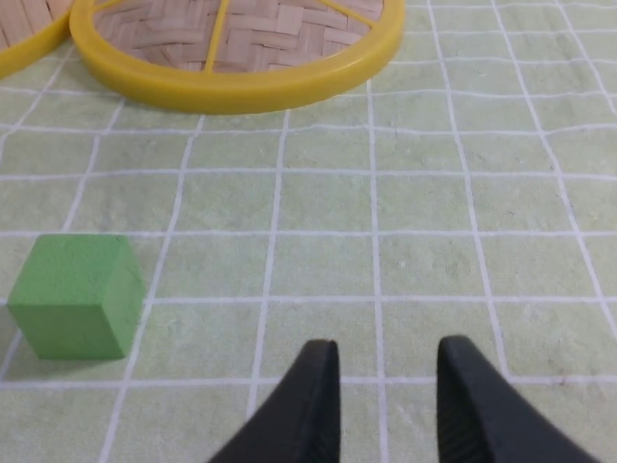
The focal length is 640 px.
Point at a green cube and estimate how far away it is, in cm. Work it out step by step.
Position in the image: (75, 296)
Edges: (8, 297), (144, 297)
Apparent span = 144 - 8 = 136 px
Real span ≈ 5.1 cm
Distance = focal length × real span / apparent span = 640 × 5.1 / 136 = 24.0 cm
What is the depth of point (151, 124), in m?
0.359
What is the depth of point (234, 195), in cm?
31.8
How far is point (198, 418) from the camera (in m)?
0.232
